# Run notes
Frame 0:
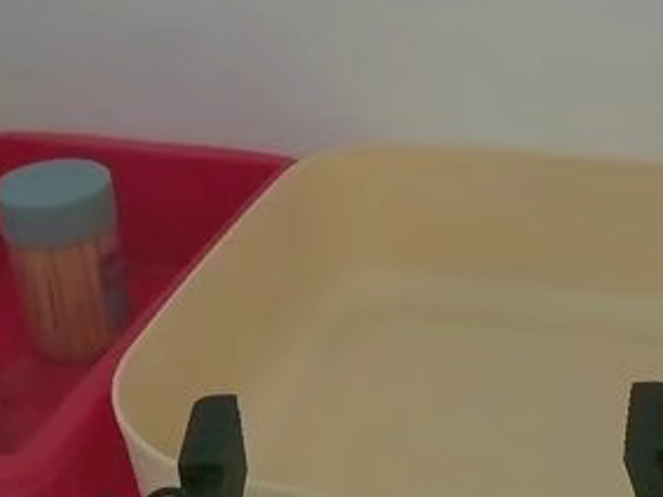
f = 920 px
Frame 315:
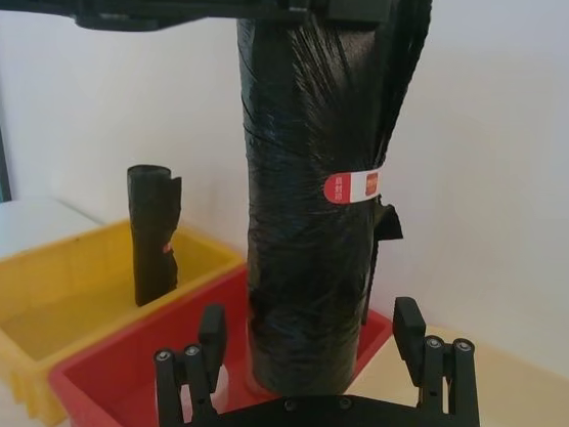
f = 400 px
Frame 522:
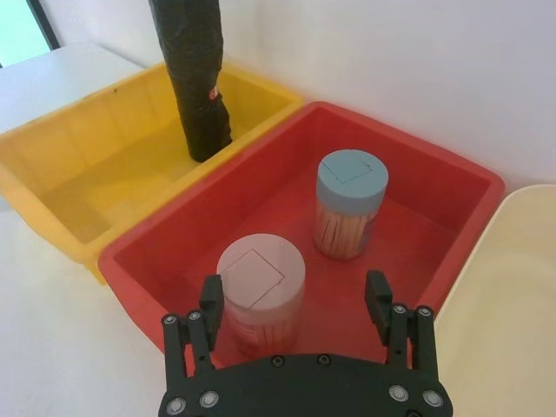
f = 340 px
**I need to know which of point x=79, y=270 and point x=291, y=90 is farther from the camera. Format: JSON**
{"answer": "point x=291, y=90"}

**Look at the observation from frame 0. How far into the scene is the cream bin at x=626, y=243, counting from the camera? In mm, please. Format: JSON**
{"answer_mm": 439}

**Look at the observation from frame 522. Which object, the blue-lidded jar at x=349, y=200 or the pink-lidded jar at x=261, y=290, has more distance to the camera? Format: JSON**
{"answer": "blue-lidded jar"}

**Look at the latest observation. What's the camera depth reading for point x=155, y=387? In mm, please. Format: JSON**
{"answer_mm": 227}

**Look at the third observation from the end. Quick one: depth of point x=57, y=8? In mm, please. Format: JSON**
{"answer_mm": 506}

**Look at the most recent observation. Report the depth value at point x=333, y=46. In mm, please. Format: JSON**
{"answer_mm": 328}

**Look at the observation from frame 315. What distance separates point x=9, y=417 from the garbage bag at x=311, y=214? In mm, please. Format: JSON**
{"answer_mm": 345}

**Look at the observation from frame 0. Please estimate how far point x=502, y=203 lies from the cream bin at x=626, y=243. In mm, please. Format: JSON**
{"answer_mm": 63}

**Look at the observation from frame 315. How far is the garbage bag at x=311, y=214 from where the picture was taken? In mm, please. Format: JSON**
{"answer_mm": 139}

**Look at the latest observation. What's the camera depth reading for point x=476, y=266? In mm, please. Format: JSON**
{"answer_mm": 272}

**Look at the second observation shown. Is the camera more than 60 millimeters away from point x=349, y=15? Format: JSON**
{"answer": true}

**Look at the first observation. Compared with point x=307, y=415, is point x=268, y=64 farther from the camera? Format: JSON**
{"answer": true}

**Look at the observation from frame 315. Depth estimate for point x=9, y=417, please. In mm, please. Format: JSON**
{"answer_mm": 328}

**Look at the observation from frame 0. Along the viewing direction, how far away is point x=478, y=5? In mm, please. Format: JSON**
{"answer_mm": 426}

